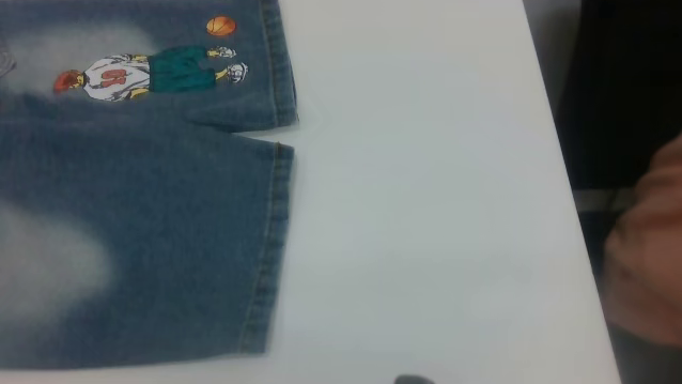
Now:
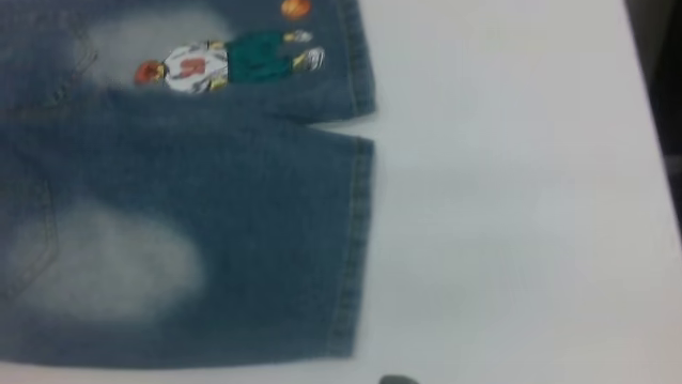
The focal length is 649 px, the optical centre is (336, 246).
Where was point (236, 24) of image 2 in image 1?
[161, 39]
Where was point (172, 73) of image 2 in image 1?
[92, 82]
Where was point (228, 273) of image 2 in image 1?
[138, 272]
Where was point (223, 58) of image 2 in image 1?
[146, 70]
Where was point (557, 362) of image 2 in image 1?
[470, 354]
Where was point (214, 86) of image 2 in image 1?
[134, 94]
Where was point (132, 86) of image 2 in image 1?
[50, 93]
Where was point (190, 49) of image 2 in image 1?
[112, 61]
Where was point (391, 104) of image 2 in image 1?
[312, 114]
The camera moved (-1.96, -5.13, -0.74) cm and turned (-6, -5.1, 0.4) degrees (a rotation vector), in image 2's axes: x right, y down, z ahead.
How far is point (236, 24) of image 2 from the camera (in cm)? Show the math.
Match in image 1: (161, 39)
Lens distortion: small
With the camera's turn undone = (161, 39) rotated by (6, 5.1, -0.4) degrees = (214, -33)
Disparity in y = -33 - 24 = -57 px
Pixels from centre = -33 - 246 = -279 px
Depth = (focal length · move down - pixels from centre · move ahead) / disparity = (649 · (-5.13) - (-279) · (-0.74)) / (-57) = (-3329.37 - 206.46) / (-57) = -3535.83 / (-57) = 62.0 cm
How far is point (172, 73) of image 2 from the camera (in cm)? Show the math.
Match in image 1: (92, 82)
Lens distortion: small
With the camera's turn undone = (92, 82) rotated by (6, 5.1, -0.4) degrees = (148, 15)
Disparity in y = 15 - 73 = -58 px
Pixels from centre = 15 - 246 = -231 px
Depth = (focal length · move down - pixels from centre · move ahead) / disparity = (649 · (-5.13) - (-231) · (-0.74)) / (-58) = (-3329.37 - 170.94) / (-58) = -3500.31 / (-58) = 60.4 cm
